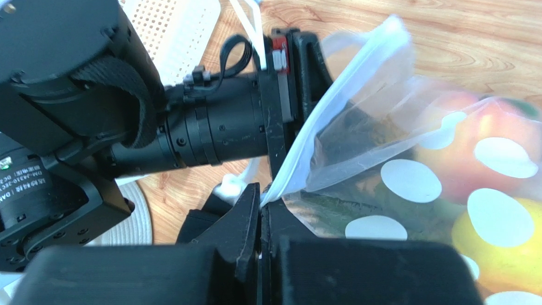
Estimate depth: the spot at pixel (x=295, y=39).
16.0 cm
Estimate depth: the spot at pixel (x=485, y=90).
29.6 cm
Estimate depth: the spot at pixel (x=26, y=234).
15.2 cm
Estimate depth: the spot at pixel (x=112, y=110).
13.1 cm
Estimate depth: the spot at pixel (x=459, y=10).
31.2 cm
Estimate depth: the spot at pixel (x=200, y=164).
18.7 cm
